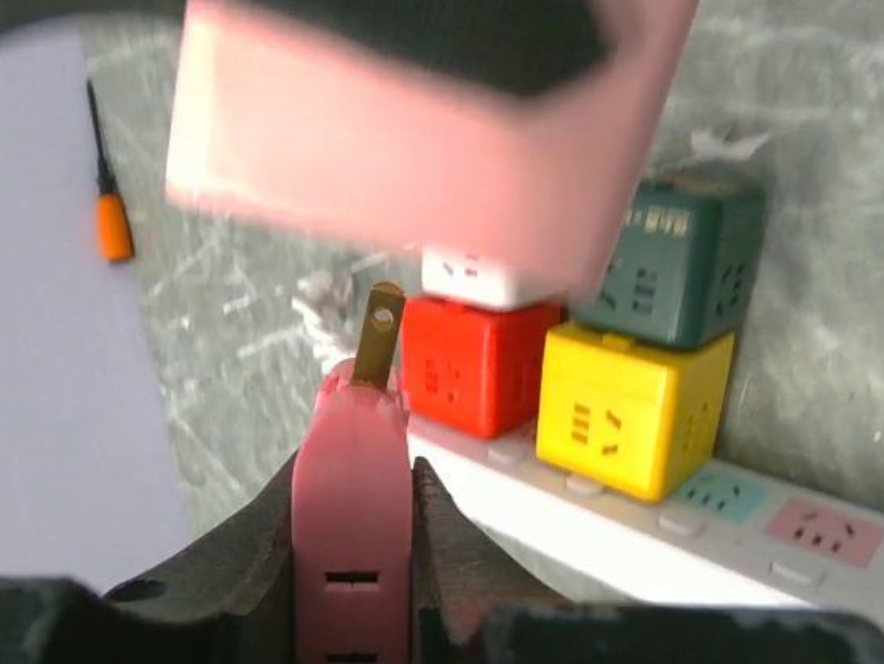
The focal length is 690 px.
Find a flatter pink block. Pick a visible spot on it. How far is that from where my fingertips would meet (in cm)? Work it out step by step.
Where the fingertips would meet: pixel (370, 468), depth ≈ 14.9 cm
Flatter pink block: pixel (337, 144), depth ≈ 8.3 cm
Forward = object depth − fingertip depth = 8.3 − 14.9 = -6.6 cm
Right of the fingertips ≈ -0.1 cm
Down from the fingertips ≈ -4.7 cm
Straight-line distance = √(forward² + right² + down²) = √((-6.6)² + (-0.1)² + (-4.7)²) = 8.1 cm
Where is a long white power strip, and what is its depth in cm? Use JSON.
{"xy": [750, 541], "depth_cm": 25.3}
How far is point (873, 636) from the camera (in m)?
0.034
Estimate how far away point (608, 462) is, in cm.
28.3
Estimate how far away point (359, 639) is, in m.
0.102
